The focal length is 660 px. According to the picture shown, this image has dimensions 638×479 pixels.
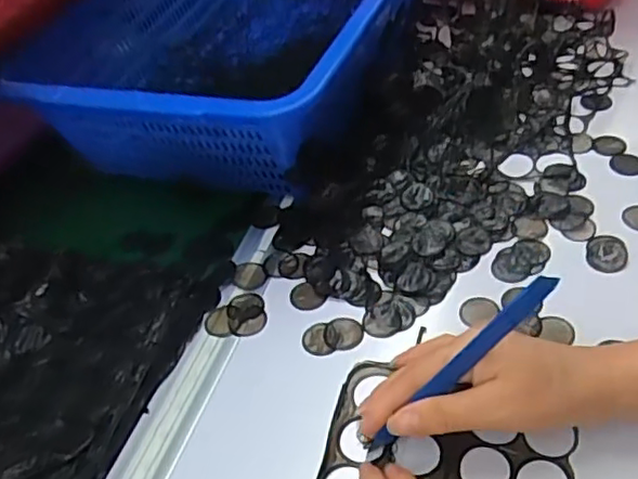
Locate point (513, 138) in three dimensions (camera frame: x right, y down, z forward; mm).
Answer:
(171, -88, 583)

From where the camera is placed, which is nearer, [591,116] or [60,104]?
[60,104]

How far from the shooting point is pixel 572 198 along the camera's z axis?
0.522 meters

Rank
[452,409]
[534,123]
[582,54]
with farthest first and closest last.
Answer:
1. [582,54]
2. [534,123]
3. [452,409]

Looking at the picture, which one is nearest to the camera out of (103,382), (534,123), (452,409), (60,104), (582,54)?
(452,409)

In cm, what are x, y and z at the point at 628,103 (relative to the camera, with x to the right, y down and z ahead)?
(28.1, -12.2, 60.2)

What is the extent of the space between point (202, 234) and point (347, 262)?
134 millimetres

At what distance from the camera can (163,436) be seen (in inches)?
16.62

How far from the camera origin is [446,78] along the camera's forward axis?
0.636 m

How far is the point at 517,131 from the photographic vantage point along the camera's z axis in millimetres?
588

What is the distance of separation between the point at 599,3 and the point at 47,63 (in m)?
0.562

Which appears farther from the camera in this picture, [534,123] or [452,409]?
[534,123]

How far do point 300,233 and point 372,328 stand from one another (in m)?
0.111

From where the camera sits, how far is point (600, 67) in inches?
25.04

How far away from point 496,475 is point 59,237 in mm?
410

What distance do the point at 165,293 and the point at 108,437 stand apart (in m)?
0.120

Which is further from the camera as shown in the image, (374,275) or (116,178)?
(116,178)

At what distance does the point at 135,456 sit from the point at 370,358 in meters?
0.163

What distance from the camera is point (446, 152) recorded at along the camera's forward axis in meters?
0.577

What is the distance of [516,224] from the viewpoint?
1.670 feet

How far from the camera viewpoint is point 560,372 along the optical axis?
1.128 ft

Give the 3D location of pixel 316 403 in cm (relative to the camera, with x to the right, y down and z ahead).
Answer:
(-0.1, 10.7, 42.4)

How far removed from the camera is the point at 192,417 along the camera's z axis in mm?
428
